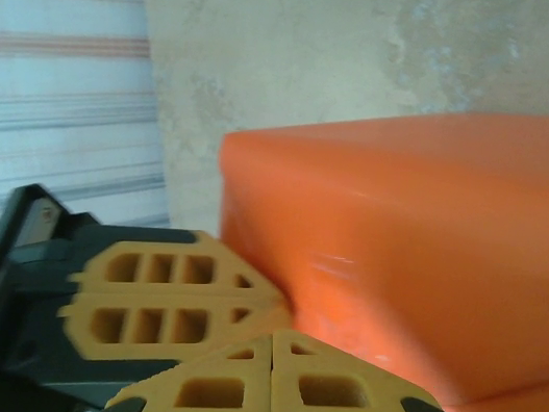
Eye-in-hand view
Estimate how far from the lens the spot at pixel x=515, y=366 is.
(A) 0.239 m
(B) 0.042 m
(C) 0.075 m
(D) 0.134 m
(C)
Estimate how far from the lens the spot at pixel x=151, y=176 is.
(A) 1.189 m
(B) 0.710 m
(B)
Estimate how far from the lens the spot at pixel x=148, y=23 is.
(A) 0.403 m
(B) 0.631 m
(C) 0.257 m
(B)
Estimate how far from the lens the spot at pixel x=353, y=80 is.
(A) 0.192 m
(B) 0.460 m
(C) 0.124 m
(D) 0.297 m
(D)
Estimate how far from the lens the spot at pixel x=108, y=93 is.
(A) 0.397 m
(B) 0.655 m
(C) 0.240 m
(B)
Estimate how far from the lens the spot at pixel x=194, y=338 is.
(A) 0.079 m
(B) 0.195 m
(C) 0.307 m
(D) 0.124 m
(D)
